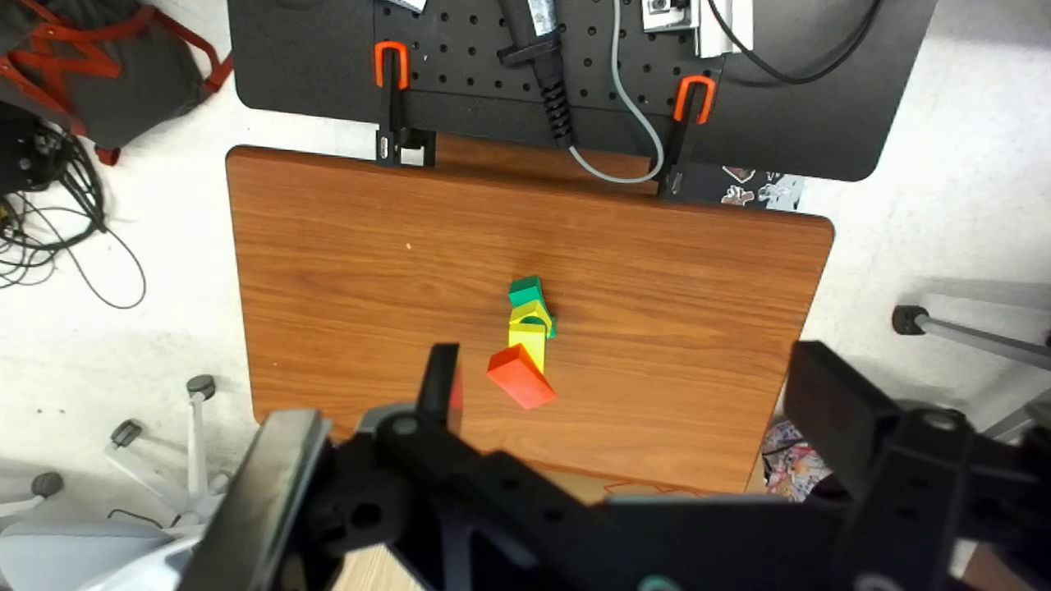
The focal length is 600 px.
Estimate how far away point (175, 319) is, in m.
1.655
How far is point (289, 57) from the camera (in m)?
0.554
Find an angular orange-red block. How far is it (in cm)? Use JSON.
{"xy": [516, 374], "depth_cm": 47.6}
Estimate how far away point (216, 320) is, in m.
1.637
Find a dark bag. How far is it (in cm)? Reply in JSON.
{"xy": [100, 72], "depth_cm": 113.8}
